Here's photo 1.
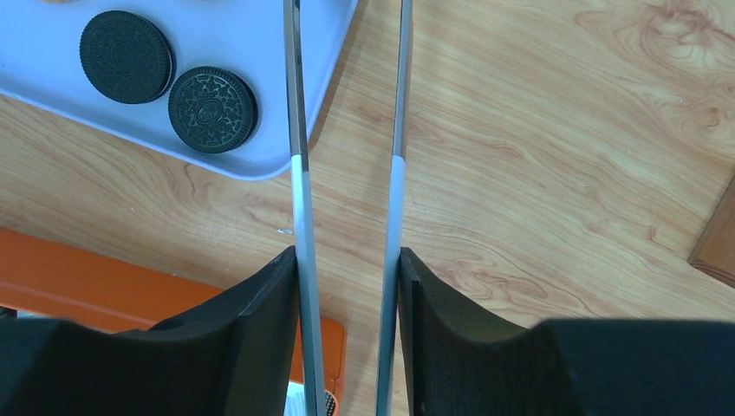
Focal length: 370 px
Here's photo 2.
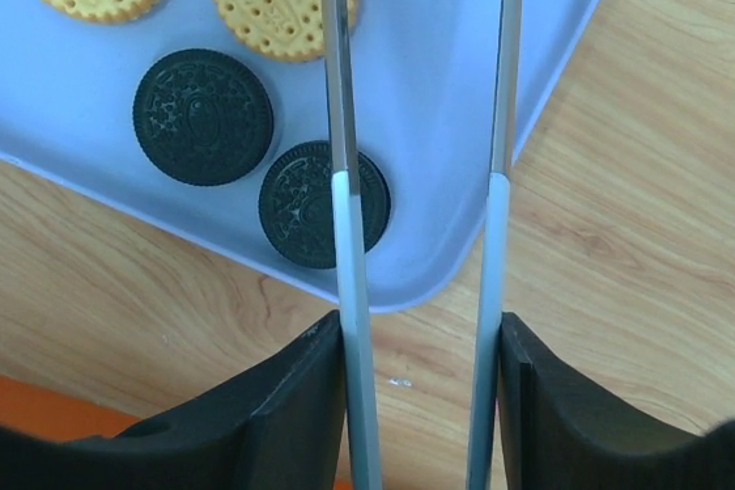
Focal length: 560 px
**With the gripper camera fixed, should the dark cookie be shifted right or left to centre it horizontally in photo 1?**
right

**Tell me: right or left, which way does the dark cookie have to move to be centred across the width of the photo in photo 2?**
right

